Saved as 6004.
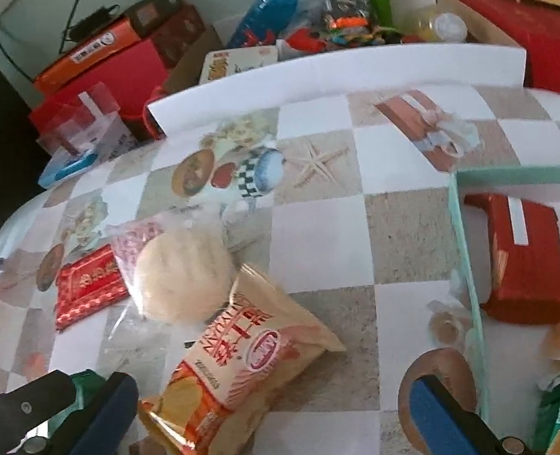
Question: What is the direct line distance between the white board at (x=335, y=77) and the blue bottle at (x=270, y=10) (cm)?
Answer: My estimate is 25.7 centimeters.

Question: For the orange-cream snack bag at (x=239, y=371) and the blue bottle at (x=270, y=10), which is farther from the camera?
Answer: the blue bottle

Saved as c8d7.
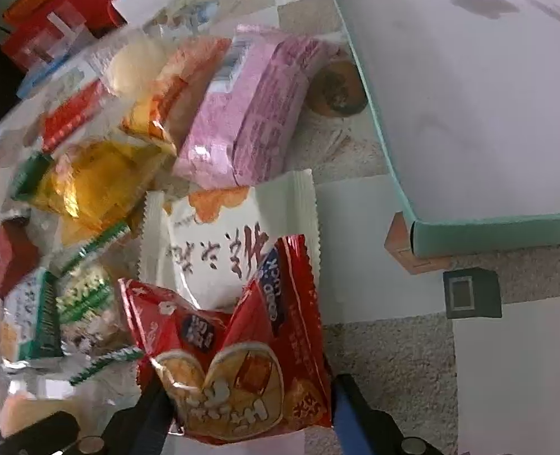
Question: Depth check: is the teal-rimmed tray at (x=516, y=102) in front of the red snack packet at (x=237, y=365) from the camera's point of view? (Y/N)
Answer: N.

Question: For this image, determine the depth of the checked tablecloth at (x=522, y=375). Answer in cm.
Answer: 10.0 centimeters, roughly.

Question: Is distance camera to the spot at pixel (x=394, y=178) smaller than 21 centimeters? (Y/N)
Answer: Y.

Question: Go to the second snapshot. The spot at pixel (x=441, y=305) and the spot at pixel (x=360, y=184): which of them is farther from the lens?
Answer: The more distant is the spot at pixel (x=360, y=184).

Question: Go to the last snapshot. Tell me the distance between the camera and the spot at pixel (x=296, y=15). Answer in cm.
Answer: I'd estimate 24.2 centimeters.

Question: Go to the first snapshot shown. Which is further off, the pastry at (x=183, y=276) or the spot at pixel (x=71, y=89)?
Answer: Farther: the spot at pixel (x=71, y=89)

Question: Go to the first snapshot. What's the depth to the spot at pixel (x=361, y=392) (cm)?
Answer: It's roughly 13.8 centimeters from the lens.

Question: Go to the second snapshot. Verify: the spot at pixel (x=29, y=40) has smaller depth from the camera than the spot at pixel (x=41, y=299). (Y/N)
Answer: N.

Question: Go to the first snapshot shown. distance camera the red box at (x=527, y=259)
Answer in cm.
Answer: 12.6 centimeters or so.

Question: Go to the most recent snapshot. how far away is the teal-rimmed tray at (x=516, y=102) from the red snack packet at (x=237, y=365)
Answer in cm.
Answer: My estimate is 19.1 centimeters.

